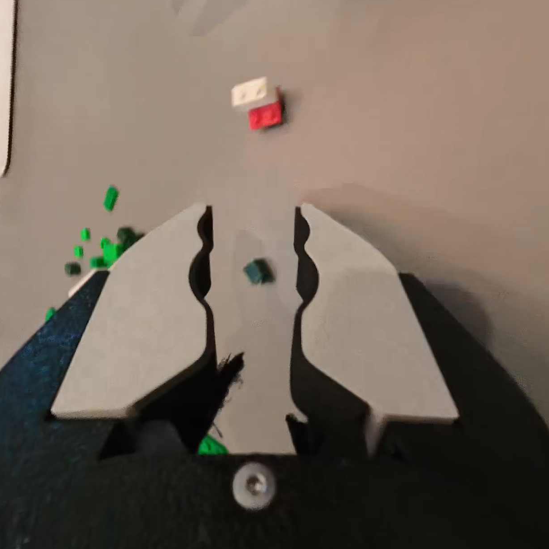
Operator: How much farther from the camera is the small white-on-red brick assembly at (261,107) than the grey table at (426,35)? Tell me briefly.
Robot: My estimate is 0.034 m.
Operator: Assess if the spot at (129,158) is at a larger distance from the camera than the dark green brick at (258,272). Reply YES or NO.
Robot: YES
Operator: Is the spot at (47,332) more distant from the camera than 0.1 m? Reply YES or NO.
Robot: NO
